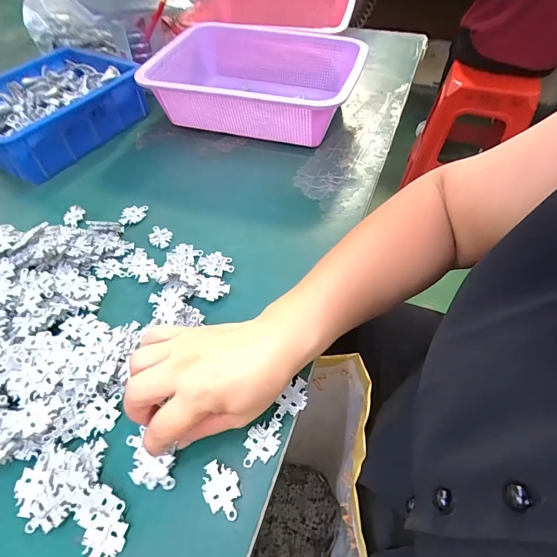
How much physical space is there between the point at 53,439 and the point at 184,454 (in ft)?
0.330

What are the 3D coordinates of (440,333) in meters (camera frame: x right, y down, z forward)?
(0.111, 0.037, 0.240)

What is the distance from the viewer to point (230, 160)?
0.493m

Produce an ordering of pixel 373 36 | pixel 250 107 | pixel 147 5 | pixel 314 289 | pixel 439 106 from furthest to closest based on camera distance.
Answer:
pixel 439 106, pixel 373 36, pixel 147 5, pixel 250 107, pixel 314 289

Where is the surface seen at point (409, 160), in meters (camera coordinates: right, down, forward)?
(0.573, -0.517, 1.540)

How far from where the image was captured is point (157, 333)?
0.862 ft

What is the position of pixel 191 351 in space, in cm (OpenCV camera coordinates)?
(-5.9, 4.9, 23.9)

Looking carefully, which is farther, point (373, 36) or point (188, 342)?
point (373, 36)

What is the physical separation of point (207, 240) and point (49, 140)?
0.851ft

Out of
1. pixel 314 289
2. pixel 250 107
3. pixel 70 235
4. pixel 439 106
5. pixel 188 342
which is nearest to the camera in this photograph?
pixel 188 342

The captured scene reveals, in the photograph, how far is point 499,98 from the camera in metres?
1.245

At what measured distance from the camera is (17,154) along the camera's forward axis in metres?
0.436

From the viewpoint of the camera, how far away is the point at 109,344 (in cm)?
30.1

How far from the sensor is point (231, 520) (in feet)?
0.776

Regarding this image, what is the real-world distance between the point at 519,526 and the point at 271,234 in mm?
323

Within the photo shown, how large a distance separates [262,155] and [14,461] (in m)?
0.437

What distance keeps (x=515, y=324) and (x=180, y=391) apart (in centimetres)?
19.3

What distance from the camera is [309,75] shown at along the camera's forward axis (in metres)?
0.623

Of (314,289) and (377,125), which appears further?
(377,125)

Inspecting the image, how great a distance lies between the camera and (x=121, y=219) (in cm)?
41.8

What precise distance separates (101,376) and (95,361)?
0.013 meters

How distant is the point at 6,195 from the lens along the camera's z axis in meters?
0.462
